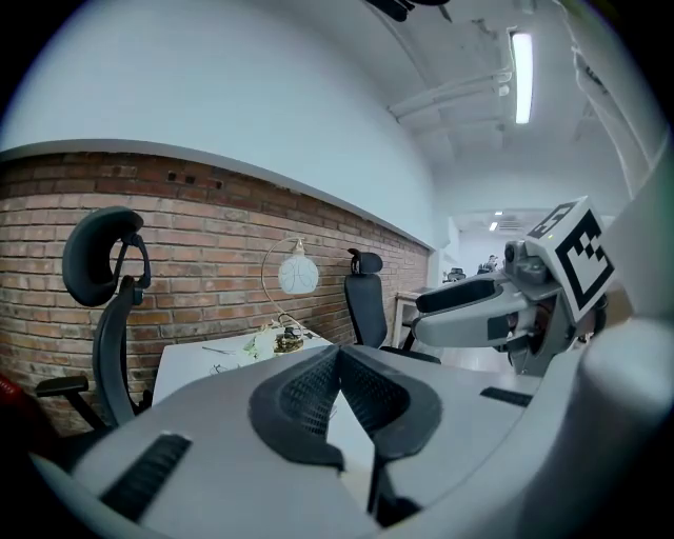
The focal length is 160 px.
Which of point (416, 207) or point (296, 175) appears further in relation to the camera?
point (416, 207)

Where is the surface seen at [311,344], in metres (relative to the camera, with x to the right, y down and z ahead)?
(-0.104, 0.298, 0.578)

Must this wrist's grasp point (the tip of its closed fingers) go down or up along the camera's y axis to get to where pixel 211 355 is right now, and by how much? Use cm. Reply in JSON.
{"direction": "down", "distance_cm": 23.5}

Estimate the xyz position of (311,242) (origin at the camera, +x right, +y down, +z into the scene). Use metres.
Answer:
(-0.147, -0.142, 0.860)

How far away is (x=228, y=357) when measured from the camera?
1.352 ft

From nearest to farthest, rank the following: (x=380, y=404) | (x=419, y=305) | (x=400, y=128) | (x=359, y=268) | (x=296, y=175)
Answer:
(x=380, y=404)
(x=419, y=305)
(x=296, y=175)
(x=359, y=268)
(x=400, y=128)

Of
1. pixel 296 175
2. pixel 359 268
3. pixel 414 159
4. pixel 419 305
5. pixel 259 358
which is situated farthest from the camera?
pixel 414 159

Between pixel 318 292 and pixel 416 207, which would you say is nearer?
pixel 318 292

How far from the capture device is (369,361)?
8.0 cm

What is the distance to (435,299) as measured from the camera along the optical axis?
17.7cm

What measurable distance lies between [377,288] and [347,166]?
0.803 meters

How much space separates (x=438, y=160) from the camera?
7.553 ft

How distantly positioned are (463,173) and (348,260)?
2.884 meters

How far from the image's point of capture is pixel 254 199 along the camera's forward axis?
62.8cm

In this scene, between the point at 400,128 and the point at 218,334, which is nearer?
the point at 218,334

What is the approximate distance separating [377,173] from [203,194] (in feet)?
3.615

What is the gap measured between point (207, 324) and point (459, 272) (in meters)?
4.651

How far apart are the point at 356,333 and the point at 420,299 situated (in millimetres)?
680

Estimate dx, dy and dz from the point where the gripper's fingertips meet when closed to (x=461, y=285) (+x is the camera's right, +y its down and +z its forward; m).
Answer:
(0.137, -0.033, 0.049)

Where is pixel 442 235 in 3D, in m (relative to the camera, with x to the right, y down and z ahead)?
(1.810, -0.573, 2.426)

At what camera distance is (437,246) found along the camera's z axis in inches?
98.02

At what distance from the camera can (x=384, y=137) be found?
1.158 meters

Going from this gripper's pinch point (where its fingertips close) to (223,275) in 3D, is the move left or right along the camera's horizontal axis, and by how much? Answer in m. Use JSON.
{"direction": "left", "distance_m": 0.469}

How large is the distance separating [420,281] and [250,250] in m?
2.380

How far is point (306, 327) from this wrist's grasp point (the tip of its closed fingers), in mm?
825

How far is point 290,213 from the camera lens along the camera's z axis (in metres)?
0.759

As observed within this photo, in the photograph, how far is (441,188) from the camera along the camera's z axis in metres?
2.408
